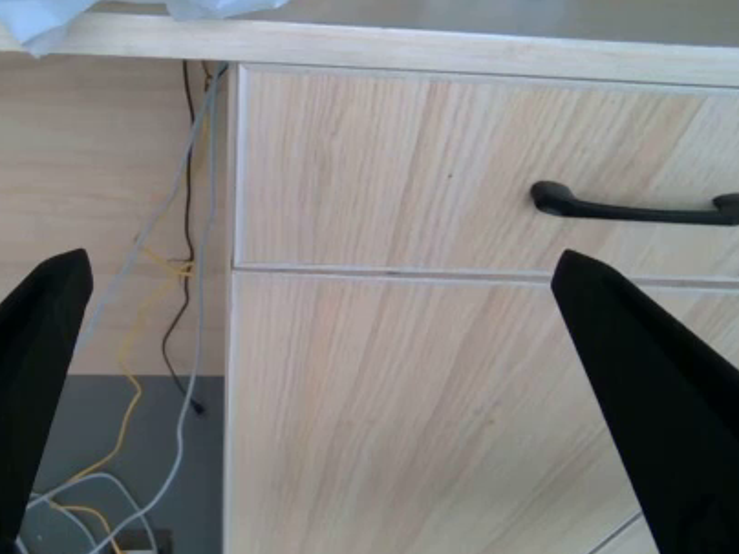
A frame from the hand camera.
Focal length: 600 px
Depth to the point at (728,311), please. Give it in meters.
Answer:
Approx. 0.456 m.
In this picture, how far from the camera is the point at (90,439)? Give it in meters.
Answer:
Approx. 1.142 m.
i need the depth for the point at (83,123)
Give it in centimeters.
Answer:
Approx. 83.4 cm.
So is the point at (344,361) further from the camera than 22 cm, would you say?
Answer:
Yes.
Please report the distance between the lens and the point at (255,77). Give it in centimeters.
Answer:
Approx. 28.1 cm.
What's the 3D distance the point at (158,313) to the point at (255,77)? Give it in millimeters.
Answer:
Approx. 923 mm.
